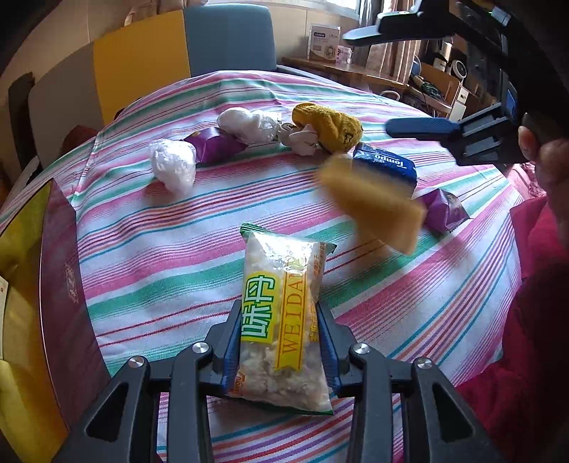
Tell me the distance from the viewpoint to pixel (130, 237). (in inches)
5.9
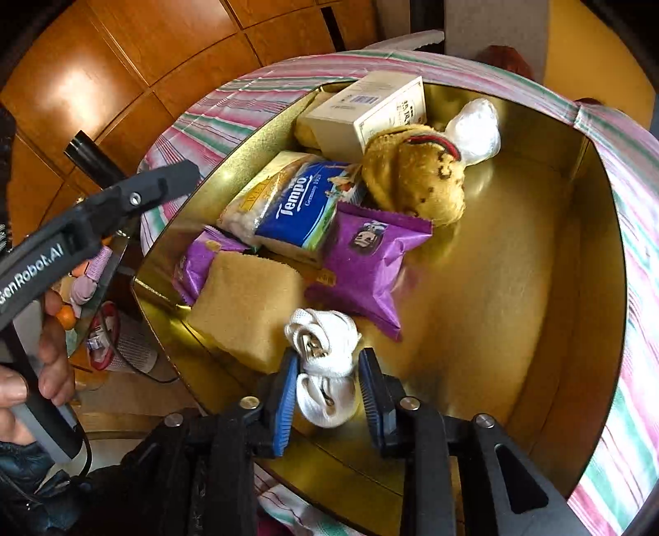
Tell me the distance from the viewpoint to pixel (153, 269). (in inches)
6.2
